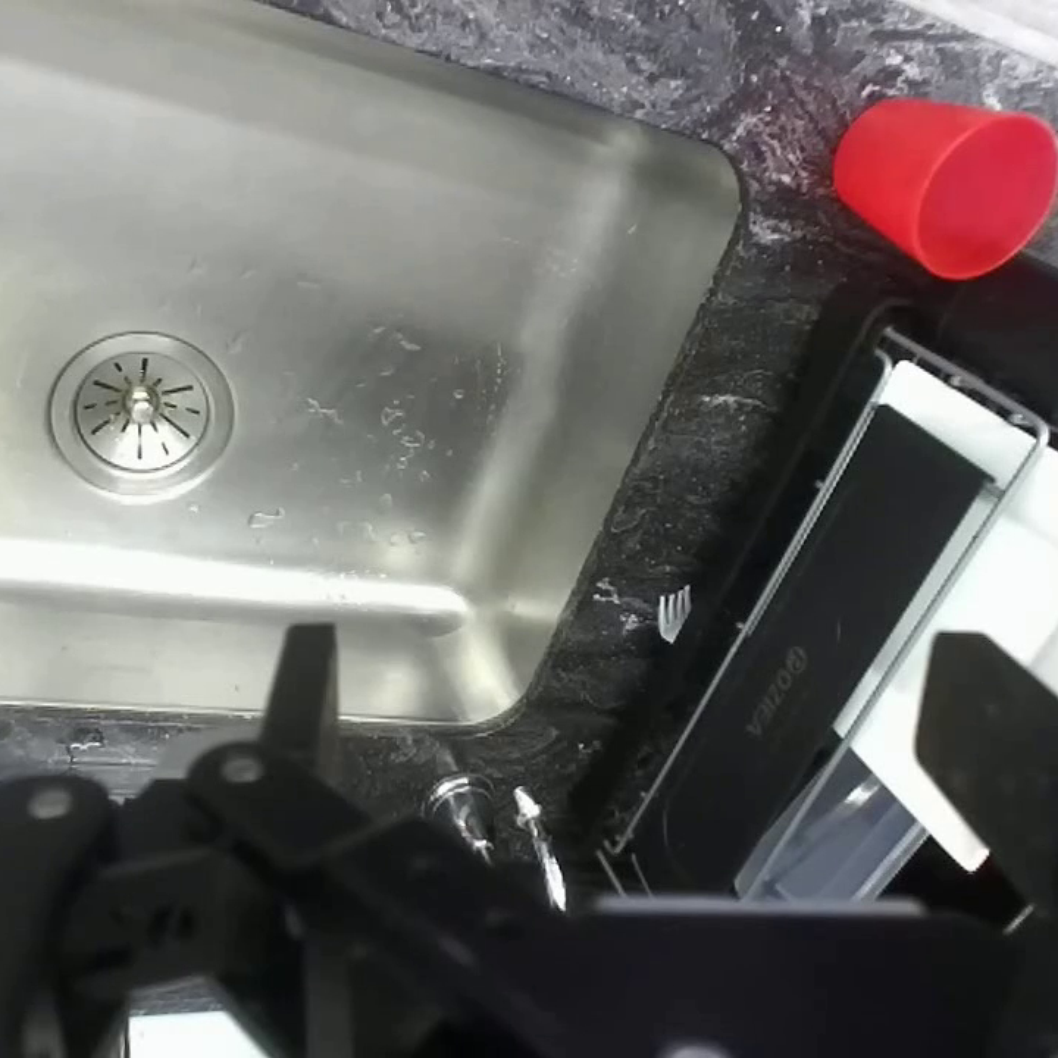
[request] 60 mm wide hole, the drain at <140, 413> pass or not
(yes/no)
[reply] No.
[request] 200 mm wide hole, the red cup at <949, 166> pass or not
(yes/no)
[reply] Yes.
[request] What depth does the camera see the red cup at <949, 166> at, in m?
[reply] 0.521
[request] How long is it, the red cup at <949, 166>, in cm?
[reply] 10.7
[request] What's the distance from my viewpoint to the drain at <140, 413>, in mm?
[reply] 703
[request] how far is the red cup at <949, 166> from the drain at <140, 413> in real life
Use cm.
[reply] 48.7
